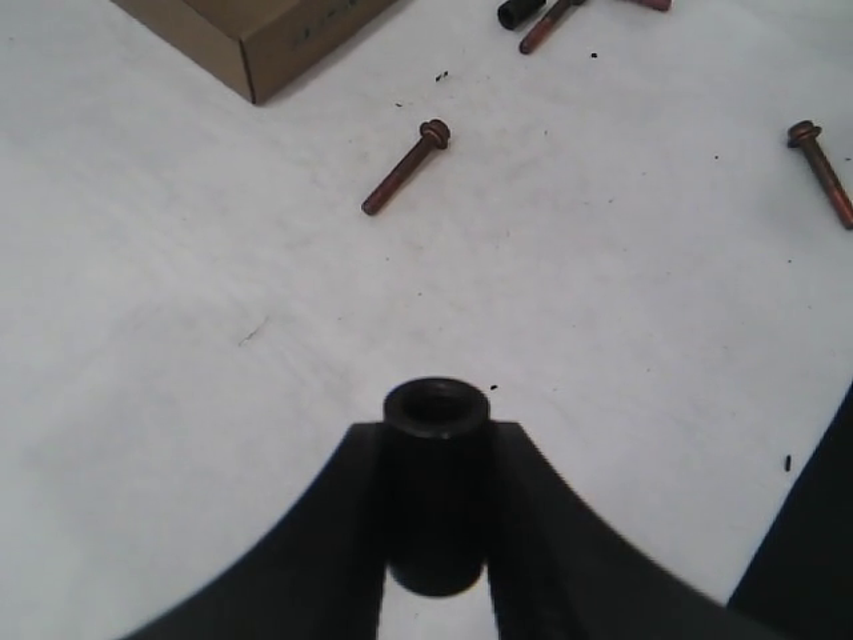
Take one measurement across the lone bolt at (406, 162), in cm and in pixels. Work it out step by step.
Actual size ≈ 7.2 cm
Edge pixels: (363, 203), (445, 125)
Size in pixels = sqrt((445 - 363)^2 + (203 - 125)^2) = 113 px
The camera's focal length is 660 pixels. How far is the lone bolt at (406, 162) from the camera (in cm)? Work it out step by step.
Distance = focal length * actual size / size in pixels = 660 * 7.2 / 113 = 42.1 cm
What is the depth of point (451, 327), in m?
0.357
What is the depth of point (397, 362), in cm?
34.6
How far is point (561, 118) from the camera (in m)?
0.433
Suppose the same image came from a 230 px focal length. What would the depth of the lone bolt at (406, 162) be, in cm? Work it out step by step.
Distance = focal length * actual size / size in pixels = 230 * 7.2 / 113 = 14.7 cm
